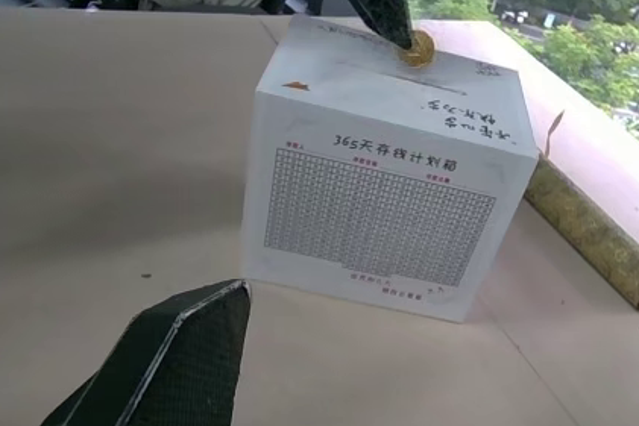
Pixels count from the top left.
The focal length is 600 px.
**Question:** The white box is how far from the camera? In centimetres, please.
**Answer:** 39.3

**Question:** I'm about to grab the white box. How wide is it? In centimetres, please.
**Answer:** 18.3

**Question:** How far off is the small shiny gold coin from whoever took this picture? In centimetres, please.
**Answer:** 44.5

